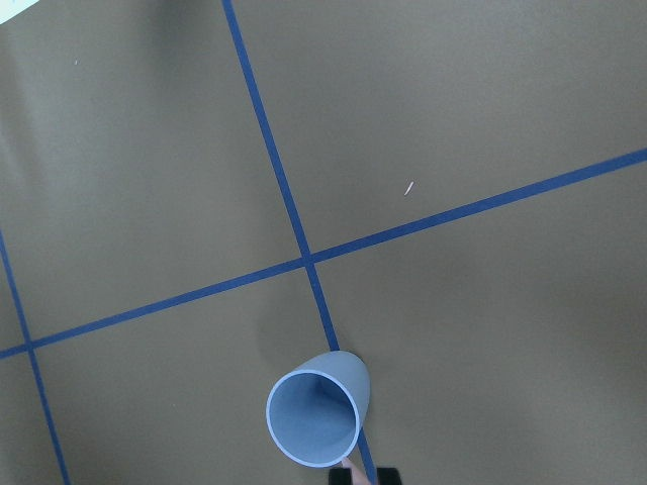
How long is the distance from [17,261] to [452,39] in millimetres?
582

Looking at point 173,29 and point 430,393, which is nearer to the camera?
point 430,393

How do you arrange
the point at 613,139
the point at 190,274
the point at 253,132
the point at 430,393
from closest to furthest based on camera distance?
the point at 613,139, the point at 430,393, the point at 253,132, the point at 190,274

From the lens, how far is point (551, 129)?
408 millimetres

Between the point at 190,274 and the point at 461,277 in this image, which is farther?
the point at 190,274

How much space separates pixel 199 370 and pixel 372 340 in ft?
0.672

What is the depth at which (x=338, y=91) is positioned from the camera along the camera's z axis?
0.464 metres

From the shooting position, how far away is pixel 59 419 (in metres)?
0.596

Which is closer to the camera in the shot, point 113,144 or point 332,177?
point 332,177

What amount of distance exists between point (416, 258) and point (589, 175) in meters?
0.165

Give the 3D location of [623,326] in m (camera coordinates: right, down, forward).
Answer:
(0.255, 0.073, 0.399)

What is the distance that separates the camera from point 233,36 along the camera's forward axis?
0.497m

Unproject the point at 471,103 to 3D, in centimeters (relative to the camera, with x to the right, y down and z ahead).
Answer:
(13.4, -12.6, 42.7)

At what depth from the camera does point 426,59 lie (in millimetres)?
437

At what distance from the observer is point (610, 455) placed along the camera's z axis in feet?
1.333

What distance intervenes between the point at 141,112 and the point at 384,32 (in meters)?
0.287

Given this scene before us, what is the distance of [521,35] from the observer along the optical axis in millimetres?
412

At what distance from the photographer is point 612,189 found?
39.6 centimetres

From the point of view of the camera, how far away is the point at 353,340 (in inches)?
18.59

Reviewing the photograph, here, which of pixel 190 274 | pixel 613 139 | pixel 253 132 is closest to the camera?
pixel 613 139

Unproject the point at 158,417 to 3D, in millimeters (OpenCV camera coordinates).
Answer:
(-196, 208, 549)

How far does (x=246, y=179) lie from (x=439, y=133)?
0.668ft

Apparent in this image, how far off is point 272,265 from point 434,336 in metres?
0.180
